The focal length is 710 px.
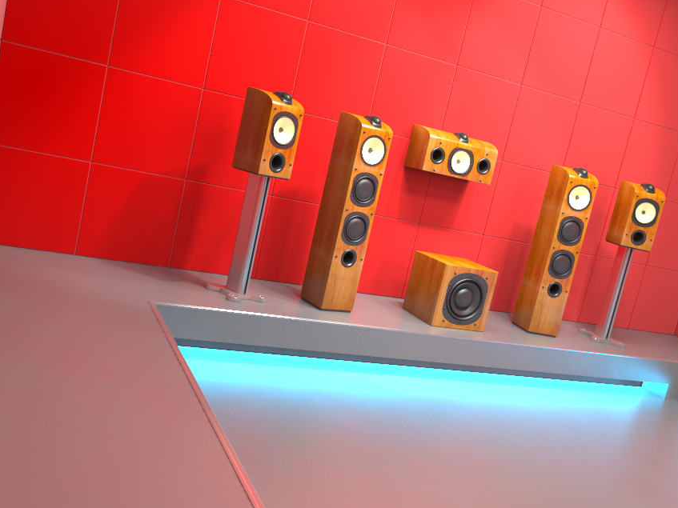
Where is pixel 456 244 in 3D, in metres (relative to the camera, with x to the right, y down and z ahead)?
(0.77, -0.06, 4.65)

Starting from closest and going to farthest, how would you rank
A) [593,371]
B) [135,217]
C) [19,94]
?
[19,94]
[135,217]
[593,371]

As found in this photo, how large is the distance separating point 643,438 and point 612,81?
96.5 inches

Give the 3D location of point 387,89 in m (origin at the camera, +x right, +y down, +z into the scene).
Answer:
(0.29, -0.98, 4.22)

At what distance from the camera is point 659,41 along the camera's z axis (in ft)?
16.2

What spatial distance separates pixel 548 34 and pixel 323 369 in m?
2.64

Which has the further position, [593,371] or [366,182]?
[593,371]

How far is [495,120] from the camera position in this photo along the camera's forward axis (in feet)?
15.0

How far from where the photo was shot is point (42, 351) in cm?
229

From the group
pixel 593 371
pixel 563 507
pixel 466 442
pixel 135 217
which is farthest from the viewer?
pixel 593 371

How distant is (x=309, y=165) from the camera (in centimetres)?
414

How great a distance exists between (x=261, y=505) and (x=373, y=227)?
2.86 metres

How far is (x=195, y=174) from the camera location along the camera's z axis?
3.89m

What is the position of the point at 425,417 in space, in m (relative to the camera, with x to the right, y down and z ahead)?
(0.39, 0.74, 3.23)

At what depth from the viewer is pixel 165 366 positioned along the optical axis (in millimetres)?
2407

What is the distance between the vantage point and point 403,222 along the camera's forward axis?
14.6 feet

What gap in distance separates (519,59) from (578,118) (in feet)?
2.08

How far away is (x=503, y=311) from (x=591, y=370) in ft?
2.65

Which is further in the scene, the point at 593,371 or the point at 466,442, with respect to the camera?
the point at 593,371

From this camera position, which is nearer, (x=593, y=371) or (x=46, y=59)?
(x=46, y=59)

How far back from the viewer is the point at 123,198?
3771mm

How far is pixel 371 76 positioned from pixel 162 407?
2.66 meters

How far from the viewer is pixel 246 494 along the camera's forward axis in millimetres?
1687
